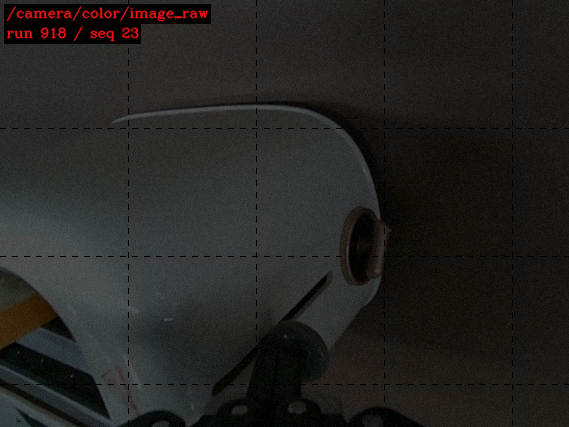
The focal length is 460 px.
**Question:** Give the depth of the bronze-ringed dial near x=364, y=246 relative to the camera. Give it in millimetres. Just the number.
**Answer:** 224

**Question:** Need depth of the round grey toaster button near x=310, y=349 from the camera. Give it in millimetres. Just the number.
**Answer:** 154

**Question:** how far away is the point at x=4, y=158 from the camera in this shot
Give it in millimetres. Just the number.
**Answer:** 494

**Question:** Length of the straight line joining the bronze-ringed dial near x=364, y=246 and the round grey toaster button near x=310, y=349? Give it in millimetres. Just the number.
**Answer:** 83

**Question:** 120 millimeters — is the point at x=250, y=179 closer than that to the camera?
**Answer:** No.

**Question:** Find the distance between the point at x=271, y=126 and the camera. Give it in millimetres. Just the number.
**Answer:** 227

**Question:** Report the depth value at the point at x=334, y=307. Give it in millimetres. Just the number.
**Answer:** 212

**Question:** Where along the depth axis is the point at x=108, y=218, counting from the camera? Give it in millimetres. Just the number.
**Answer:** 154

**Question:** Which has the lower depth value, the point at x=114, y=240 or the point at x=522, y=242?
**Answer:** point at x=114, y=240

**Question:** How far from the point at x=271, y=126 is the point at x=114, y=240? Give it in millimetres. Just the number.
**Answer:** 107

